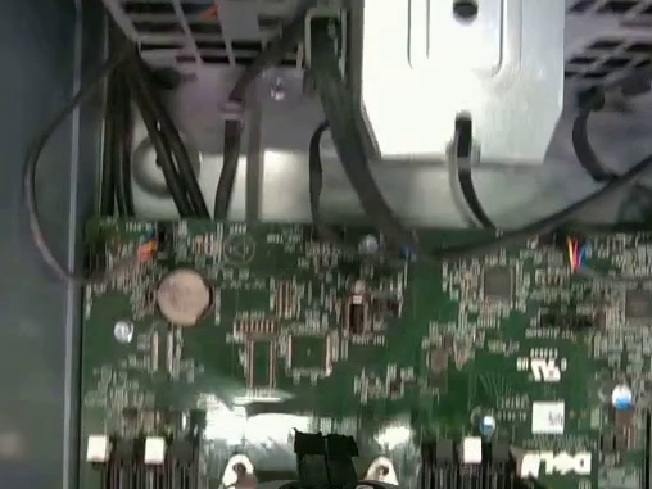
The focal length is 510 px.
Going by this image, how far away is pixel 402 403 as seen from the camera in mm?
204

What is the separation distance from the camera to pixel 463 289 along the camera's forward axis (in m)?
0.207

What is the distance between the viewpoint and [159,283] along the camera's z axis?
19.1 cm

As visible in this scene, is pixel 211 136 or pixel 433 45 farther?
pixel 211 136

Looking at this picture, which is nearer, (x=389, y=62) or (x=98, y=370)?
(x=389, y=62)

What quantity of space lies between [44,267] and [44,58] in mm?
70

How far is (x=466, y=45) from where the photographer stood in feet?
0.407

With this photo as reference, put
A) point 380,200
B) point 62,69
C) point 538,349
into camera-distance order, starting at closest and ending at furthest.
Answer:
point 380,200, point 62,69, point 538,349

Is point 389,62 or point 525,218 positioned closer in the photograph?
point 389,62

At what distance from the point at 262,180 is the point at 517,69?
4.65 inches

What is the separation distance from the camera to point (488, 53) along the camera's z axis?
0.408ft

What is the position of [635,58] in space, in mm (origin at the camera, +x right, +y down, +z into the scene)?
(115, -69, 197)

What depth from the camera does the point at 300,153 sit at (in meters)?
0.218

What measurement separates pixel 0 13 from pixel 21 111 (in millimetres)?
27

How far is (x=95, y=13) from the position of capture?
193 millimetres

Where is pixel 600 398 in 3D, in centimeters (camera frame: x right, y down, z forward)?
(11.1, 6.3, 21.0)

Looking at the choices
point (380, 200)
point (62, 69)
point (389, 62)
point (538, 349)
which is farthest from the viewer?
point (538, 349)

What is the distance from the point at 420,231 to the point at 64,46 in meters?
0.149

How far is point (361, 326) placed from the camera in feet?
0.620

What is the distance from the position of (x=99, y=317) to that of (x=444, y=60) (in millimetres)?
155

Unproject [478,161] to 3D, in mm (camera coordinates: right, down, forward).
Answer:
(36, -20, 124)

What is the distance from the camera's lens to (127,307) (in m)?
0.195
